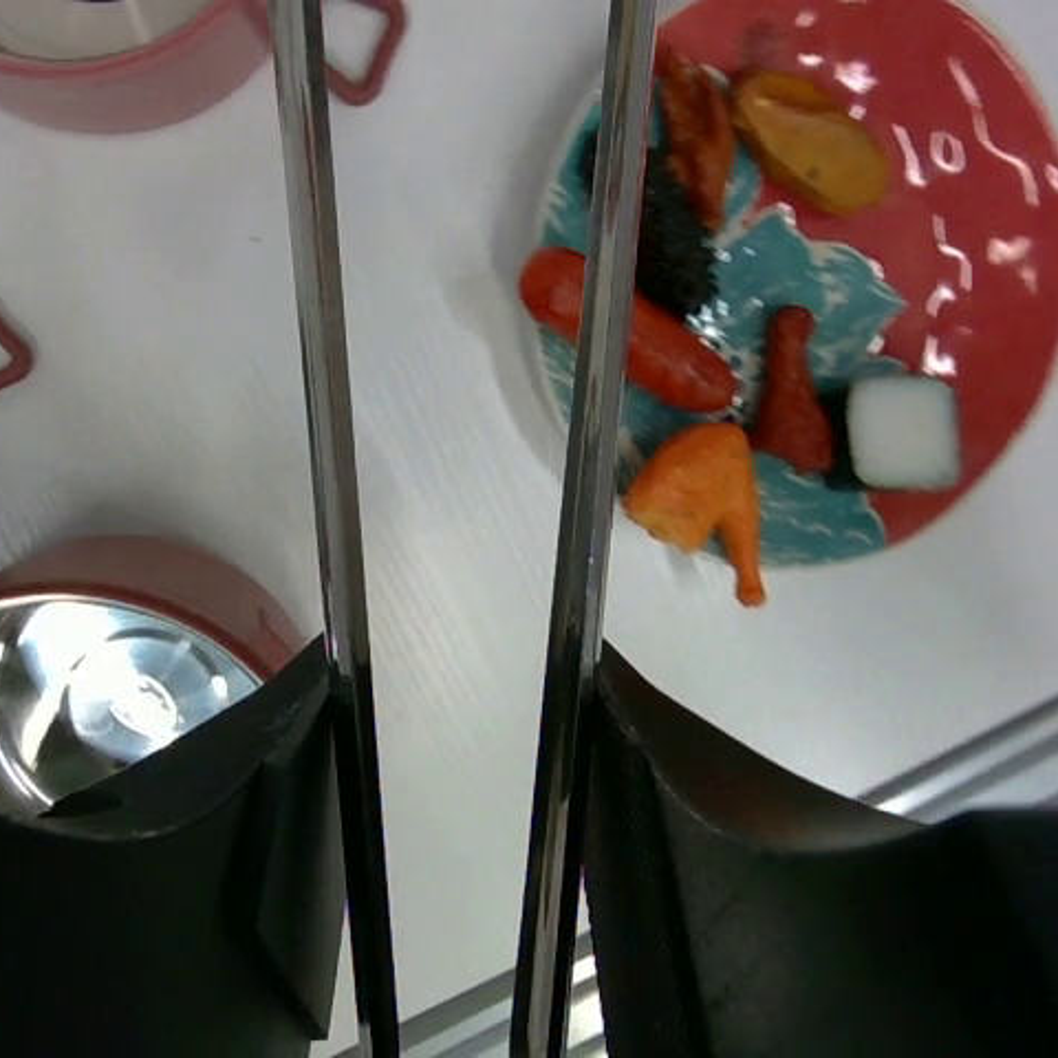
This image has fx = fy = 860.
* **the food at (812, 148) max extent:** 7 cm
